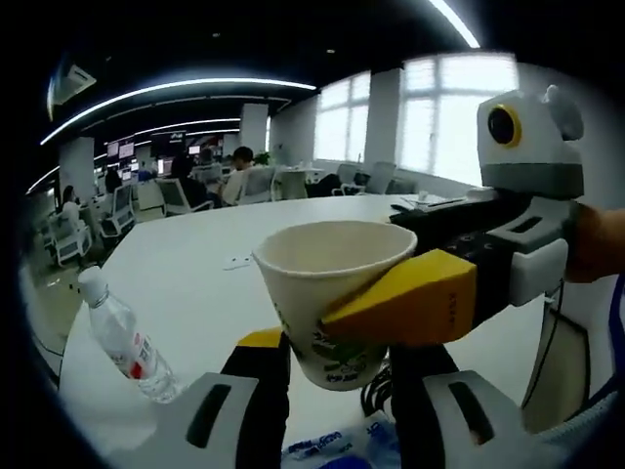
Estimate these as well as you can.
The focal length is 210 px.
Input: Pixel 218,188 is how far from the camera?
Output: 2.06 metres.
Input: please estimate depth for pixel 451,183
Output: 2.08 metres.
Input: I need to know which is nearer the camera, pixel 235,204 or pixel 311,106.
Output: Pixel 235,204.
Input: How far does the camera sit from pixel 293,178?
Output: 3.22 metres.
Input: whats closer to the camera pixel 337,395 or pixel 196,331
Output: Pixel 337,395.
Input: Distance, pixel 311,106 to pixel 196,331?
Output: 5.18 metres.
